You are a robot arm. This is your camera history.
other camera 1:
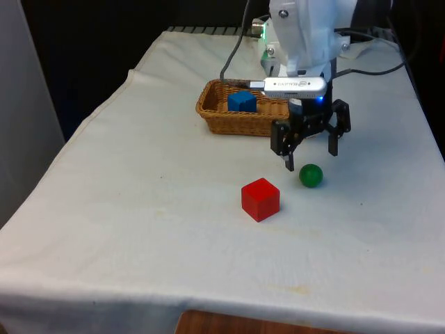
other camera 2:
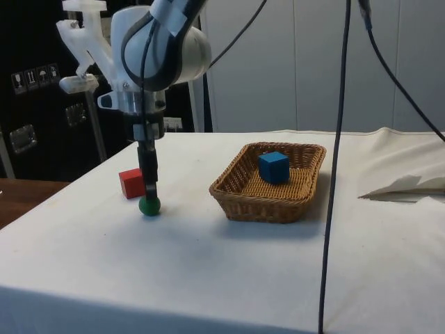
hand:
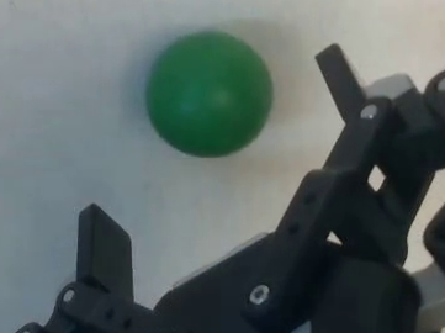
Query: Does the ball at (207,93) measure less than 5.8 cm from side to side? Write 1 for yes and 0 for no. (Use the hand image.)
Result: 1
